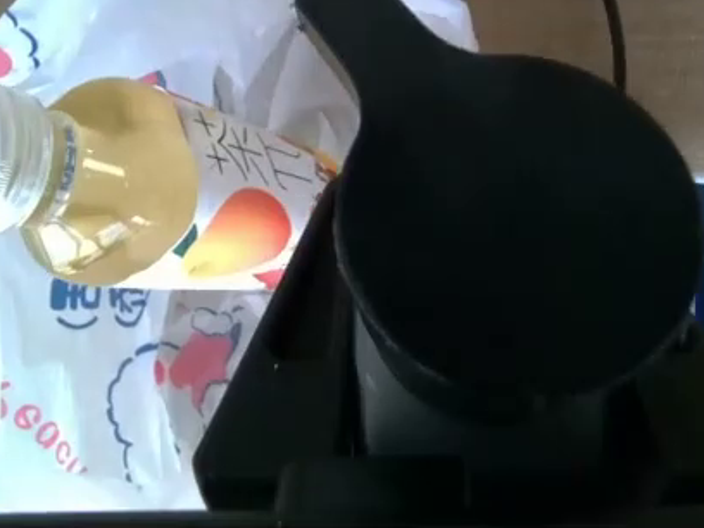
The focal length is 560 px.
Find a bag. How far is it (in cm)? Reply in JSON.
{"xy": [38, 382], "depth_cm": 27.6}
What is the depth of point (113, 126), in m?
0.161
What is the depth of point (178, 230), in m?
0.174
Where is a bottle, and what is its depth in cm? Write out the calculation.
Location: (157, 197)
Endpoints: (67, 280), (143, 84)
Size in the image = √((143 − 67)² + (280 − 84)²) = 210 px
True size ≈ 6.6 cm
Depth = focal length × true size / size in the image = 560 × 6.6 / 210 = 17.6 cm
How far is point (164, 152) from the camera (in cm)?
16.7
